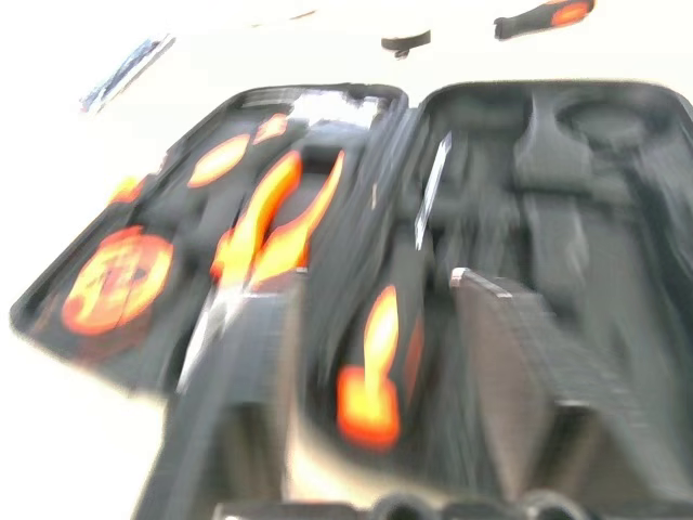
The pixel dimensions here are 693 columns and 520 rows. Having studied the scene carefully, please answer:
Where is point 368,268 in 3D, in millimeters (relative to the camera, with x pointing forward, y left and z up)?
(185, -9, -3)

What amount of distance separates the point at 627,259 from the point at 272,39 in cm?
46.1

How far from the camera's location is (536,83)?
249 millimetres

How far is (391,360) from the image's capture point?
0.15 meters

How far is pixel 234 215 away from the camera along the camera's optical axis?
0.23 meters

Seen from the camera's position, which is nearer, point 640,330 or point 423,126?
point 640,330

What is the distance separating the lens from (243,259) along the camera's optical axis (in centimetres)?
19.8

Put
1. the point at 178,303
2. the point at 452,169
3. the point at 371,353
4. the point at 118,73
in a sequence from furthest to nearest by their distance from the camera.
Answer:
the point at 118,73
the point at 452,169
the point at 178,303
the point at 371,353

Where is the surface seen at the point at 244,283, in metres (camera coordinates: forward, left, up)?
(0.190, 0.046, -0.010)

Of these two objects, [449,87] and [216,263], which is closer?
[216,263]

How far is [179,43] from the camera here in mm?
543

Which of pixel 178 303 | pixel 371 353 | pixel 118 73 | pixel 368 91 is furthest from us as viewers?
pixel 118 73

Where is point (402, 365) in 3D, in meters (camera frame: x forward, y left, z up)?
(0.150, -0.019, -0.037)

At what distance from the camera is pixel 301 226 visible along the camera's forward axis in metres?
0.21

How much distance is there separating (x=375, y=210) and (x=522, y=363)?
141 mm

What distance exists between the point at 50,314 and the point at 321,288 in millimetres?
132

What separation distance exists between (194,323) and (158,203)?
95 mm

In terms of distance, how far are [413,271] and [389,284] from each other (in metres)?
0.01

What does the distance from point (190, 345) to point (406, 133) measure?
0.16 meters

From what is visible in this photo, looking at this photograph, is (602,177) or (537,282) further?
(602,177)

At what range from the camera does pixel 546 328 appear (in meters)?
0.08

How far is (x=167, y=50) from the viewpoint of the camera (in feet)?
1.75

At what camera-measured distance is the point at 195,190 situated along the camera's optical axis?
0.810 feet
